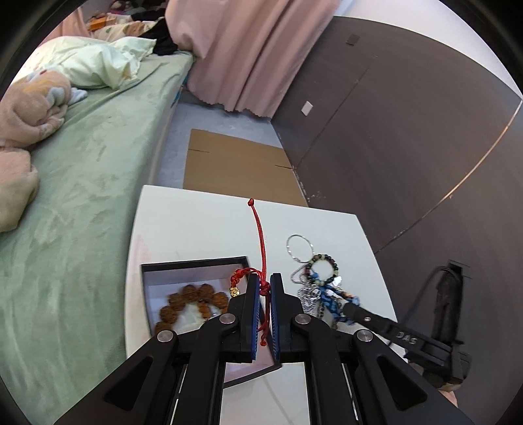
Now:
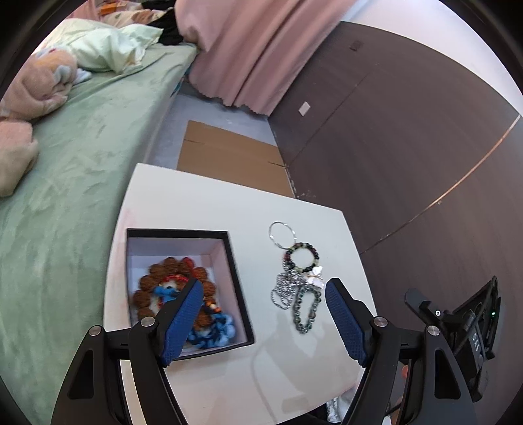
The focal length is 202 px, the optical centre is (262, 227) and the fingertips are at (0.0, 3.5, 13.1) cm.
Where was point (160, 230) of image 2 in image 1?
[175, 262]
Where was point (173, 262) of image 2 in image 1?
[192, 290]
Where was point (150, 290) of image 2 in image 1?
[171, 321]
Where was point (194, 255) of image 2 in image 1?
[213, 279]
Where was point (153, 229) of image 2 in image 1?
[167, 263]
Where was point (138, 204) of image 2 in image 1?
[148, 231]
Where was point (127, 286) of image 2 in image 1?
[147, 317]
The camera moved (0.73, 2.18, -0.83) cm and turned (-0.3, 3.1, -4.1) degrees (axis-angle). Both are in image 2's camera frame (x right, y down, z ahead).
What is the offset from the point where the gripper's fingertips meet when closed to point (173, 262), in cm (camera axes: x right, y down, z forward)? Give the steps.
Match in image 1: (192, 290)
Lens distortion: too large to triangulate
Depth by eye ≈ 19.4 cm
Right of the camera ≈ -9.4 cm
Down from the camera ≈ 3.6 cm
From the fingertips = (right, down, depth) - fingertips = (-9.4, 3.6, 19.4) - (0.0, 3.5, 13.1) = (-9.4, 0.1, 6.3) cm
Between the fingers? no
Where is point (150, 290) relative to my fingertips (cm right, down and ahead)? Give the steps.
Match in image 1: (171, 321)
Lens distortion: too large to triangulate
Depth by eye ≈ 16.8 cm
Right of the camera ≈ -11.0 cm
Down from the camera ≈ 6.2 cm
From the fingertips = (right, down, depth) - fingertips = (-11.0, 6.2, 16.8) - (0.0, 3.5, 13.1) = (-11.0, 2.7, 3.7) cm
Between the fingers? no
